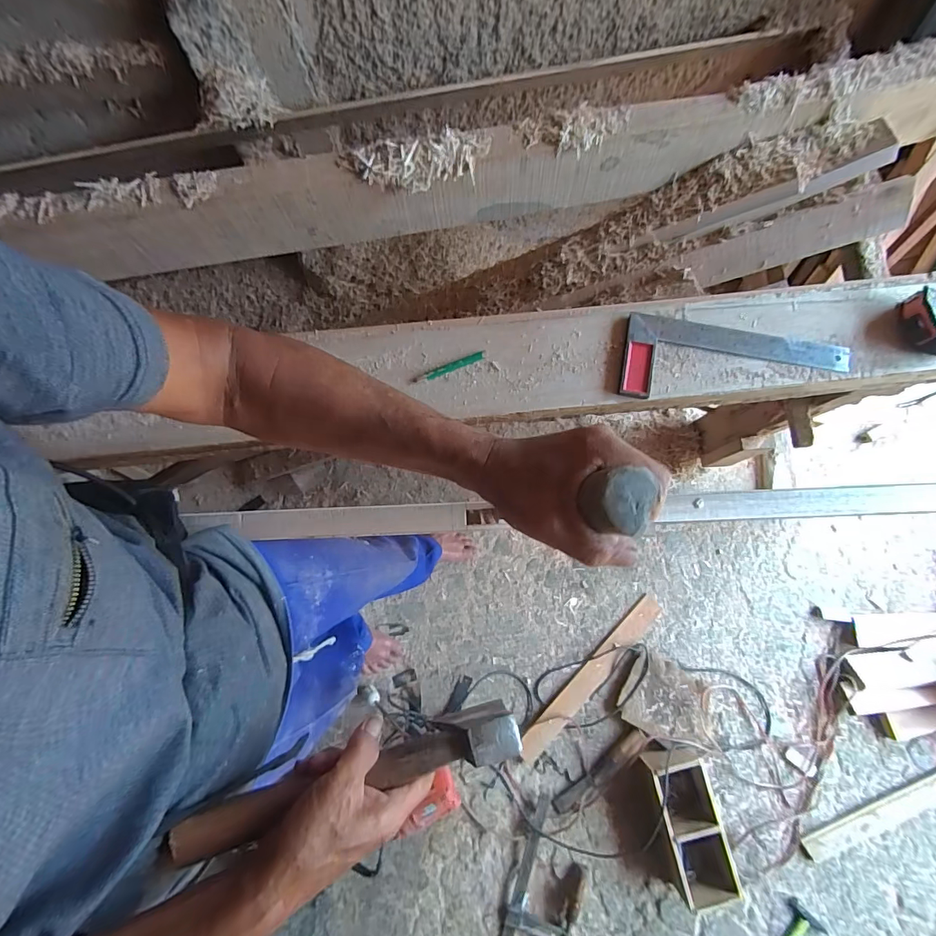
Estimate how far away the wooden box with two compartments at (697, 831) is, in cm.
105.7
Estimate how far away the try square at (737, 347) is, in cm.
61.0
